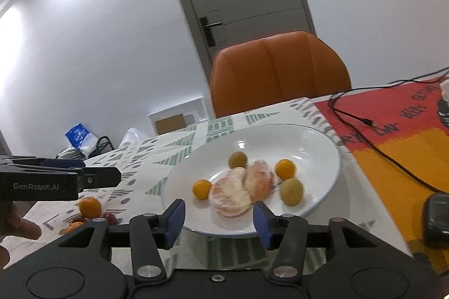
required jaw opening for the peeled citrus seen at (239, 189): 41 millimeters
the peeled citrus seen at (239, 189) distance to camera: 253 millimeters
